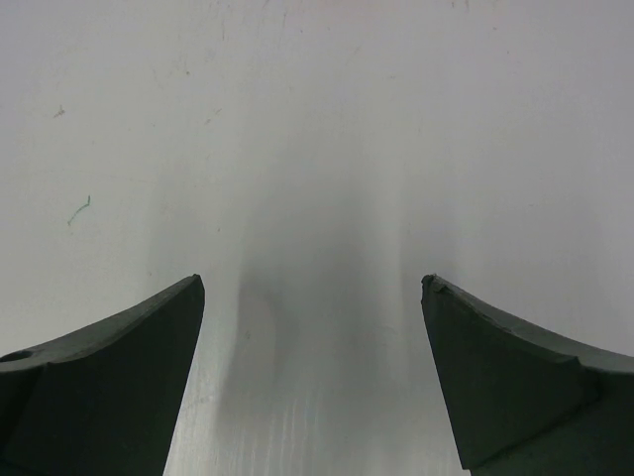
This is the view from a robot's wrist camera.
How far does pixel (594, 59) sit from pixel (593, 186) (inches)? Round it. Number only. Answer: 3
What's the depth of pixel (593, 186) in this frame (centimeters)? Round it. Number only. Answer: 19
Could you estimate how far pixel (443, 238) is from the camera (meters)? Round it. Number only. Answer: 0.18
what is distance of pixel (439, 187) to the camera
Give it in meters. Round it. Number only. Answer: 0.19
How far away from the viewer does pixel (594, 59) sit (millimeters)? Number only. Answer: 210
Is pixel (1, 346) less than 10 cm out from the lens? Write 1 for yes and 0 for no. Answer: 0
